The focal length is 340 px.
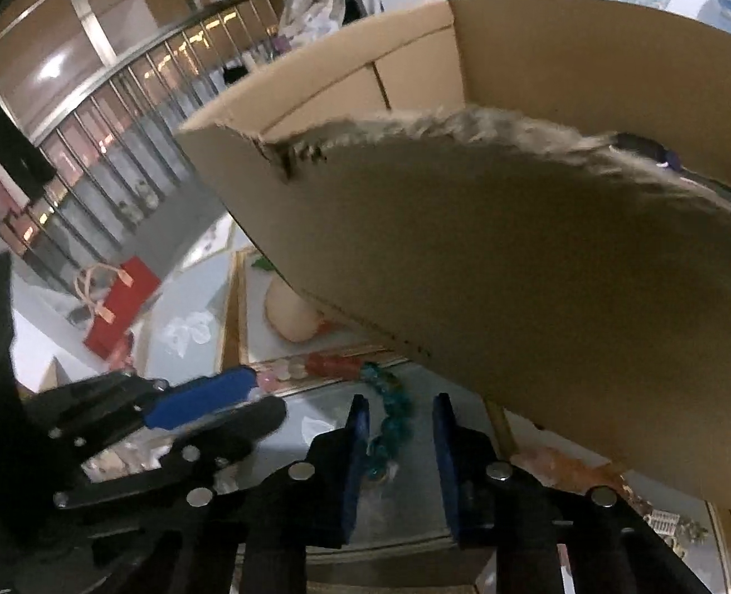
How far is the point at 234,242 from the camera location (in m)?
0.29

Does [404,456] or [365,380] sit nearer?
[404,456]

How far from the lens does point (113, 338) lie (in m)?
0.93

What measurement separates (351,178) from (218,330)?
191mm

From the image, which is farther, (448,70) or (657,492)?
(448,70)

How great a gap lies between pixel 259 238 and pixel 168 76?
256.2 centimetres

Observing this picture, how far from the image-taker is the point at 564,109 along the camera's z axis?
19.4 cm

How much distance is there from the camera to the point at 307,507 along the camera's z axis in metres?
0.07

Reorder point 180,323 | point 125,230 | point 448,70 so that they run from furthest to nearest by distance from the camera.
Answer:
point 125,230, point 180,323, point 448,70

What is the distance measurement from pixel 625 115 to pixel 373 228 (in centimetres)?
21.7

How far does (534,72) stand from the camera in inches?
7.34

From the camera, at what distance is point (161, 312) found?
0.900 feet

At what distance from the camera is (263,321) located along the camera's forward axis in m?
0.21

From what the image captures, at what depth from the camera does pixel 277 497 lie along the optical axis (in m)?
0.07

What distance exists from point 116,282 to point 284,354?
1.18m

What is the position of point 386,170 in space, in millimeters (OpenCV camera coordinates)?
(4, -25, 64)

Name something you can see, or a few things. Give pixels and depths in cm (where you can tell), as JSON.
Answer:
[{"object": "teal bead strand", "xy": [395, 402]}, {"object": "red bag", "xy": [122, 302], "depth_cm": 98.9}, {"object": "torn cardboard box", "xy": [562, 291]}]

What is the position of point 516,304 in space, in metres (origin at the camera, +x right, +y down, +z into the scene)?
(0.034, 0.001, 0.073)
